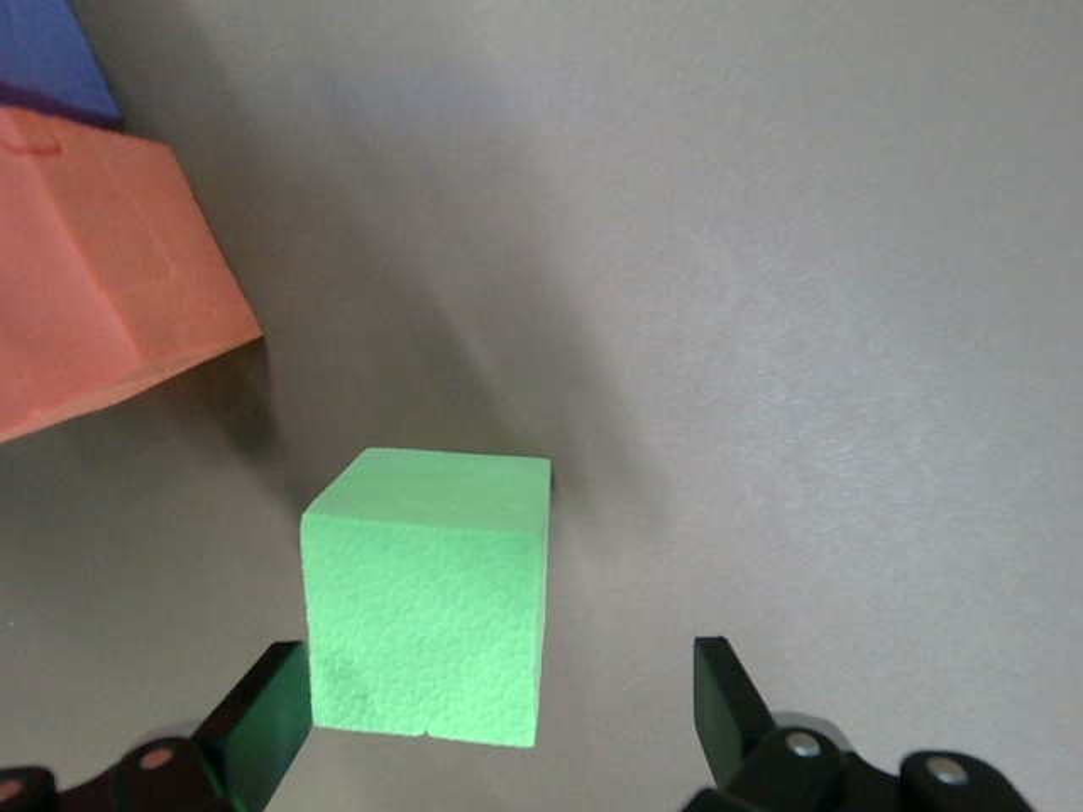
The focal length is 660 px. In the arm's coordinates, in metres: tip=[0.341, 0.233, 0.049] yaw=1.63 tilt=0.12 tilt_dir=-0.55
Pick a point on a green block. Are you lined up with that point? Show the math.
Green block: at (432, 592)
Where the gripper would land: (502, 646)
Error right in the image ≈ -0.016 m
Error up in the image ≈ 0.017 m
Image right, in the arm's axes = (cos(yaw), sin(yaw)) = (cos(1.63), sin(1.63)) = (-0.059, 0.998)
Image up, in the arm's axes = (-sin(yaw), cos(yaw)) = (-0.998, -0.059)
Move = error right * image right + error up * image up = -0.016 * (-0.059, 0.998) + 0.017 * (-0.998, -0.059) = (-0.016, -0.017) m
New position = tip + move = (0.341, 0.233) + (-0.016, -0.017) = (0.325, 0.216) m
Distance to move = sqrt((-0.016)^2 + (-0.017)^2) = 0.023 m
Lined up (within 0.02 m)? 0.023 >= 0.02, so no
